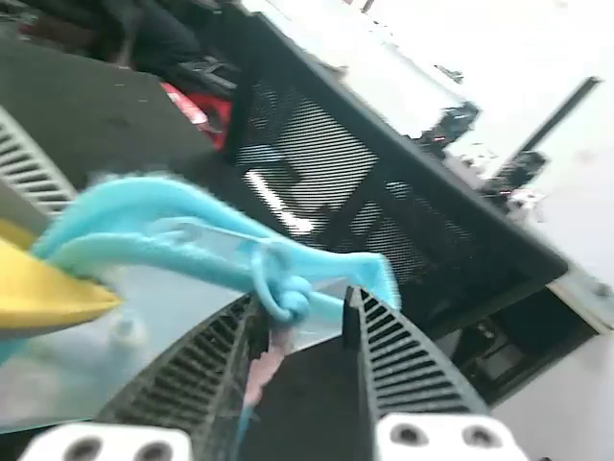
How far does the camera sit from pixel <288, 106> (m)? around 0.522 meters
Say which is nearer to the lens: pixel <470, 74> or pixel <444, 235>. pixel <444, 235>
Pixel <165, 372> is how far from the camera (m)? around 0.091 meters
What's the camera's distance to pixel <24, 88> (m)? around 0.461 meters
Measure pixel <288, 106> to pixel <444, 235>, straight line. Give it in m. around 0.239 meters
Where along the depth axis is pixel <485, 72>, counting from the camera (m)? around 1.848 meters
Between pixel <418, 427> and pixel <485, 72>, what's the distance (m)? around 2.035 meters
